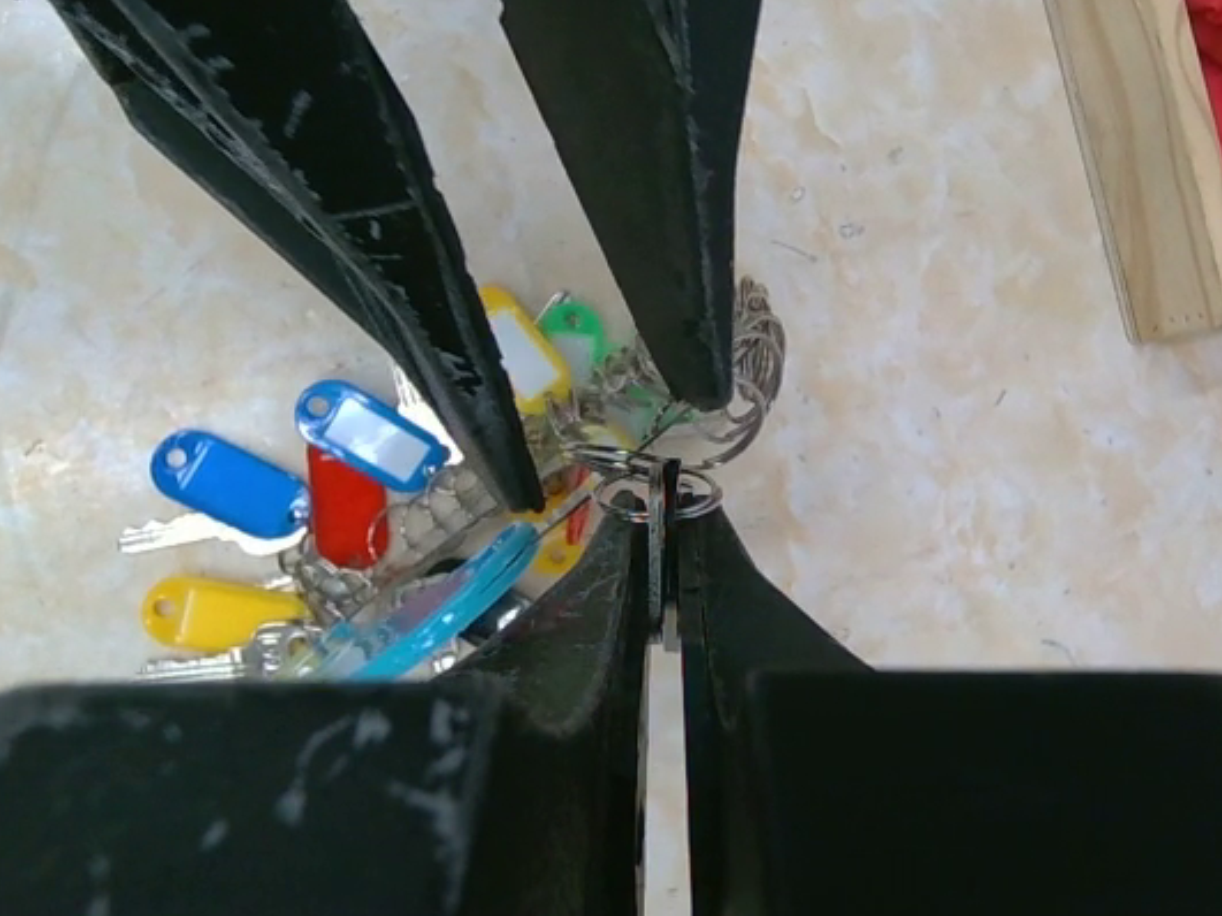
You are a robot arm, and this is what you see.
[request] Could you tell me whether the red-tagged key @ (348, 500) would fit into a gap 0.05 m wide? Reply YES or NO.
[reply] YES
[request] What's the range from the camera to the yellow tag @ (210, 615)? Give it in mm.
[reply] Approximately 268 mm.
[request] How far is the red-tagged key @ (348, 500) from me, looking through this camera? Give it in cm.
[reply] Maybe 28.4 cm.
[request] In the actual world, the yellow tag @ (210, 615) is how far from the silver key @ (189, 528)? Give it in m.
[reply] The distance is about 0.027 m.
